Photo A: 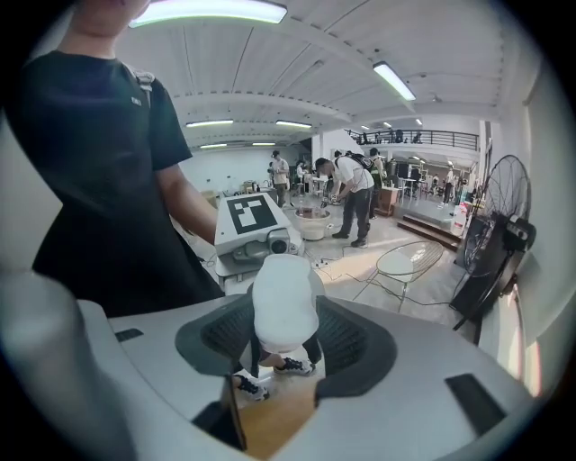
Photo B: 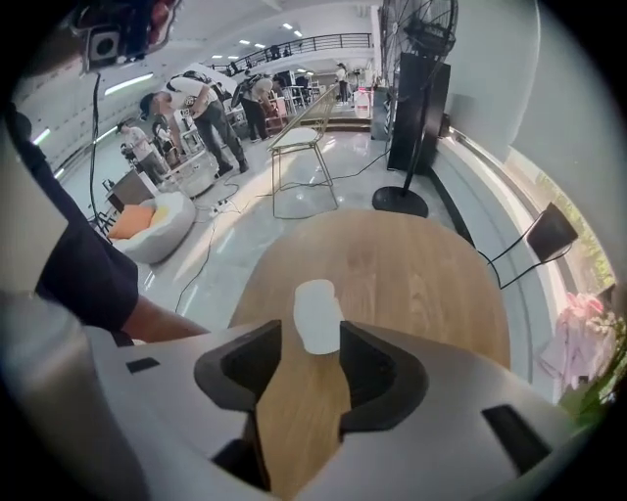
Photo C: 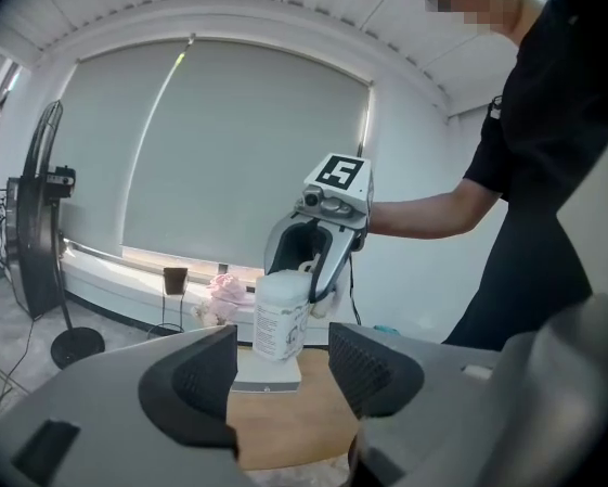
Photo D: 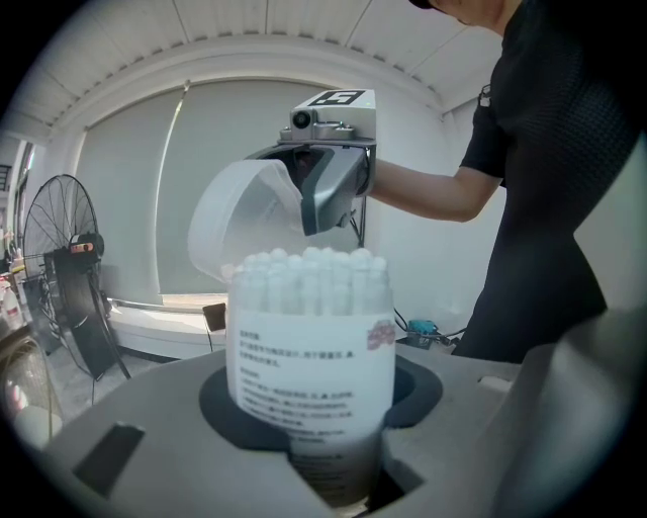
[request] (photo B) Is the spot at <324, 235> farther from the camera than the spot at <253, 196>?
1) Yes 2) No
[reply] 2) No
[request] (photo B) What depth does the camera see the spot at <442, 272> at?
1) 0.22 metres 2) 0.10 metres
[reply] 1) 0.22 metres
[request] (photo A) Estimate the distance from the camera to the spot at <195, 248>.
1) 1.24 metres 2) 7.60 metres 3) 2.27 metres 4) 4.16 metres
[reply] 3) 2.27 metres
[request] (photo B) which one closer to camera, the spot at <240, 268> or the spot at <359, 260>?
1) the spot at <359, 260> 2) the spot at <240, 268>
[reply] 1) the spot at <359, 260>
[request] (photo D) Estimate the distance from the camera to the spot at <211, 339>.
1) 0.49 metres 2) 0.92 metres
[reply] 2) 0.92 metres
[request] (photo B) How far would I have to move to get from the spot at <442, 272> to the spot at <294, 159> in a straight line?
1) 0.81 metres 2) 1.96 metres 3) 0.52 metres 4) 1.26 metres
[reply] 2) 1.96 metres
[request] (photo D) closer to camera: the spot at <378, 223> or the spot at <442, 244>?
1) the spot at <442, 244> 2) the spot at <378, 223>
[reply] 2) the spot at <378, 223>
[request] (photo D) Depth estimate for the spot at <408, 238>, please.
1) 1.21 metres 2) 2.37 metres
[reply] 1) 1.21 metres
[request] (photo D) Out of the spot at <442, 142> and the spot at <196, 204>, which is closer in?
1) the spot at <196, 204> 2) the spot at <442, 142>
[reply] 1) the spot at <196, 204>
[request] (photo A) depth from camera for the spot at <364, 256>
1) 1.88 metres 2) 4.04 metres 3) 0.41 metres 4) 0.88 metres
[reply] 1) 1.88 metres
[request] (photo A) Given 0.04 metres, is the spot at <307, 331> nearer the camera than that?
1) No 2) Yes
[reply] 1) No
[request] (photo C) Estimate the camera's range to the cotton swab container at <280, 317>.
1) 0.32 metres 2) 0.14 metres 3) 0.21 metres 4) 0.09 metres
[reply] 2) 0.14 metres
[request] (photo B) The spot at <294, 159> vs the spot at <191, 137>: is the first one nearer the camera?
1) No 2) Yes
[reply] 2) Yes
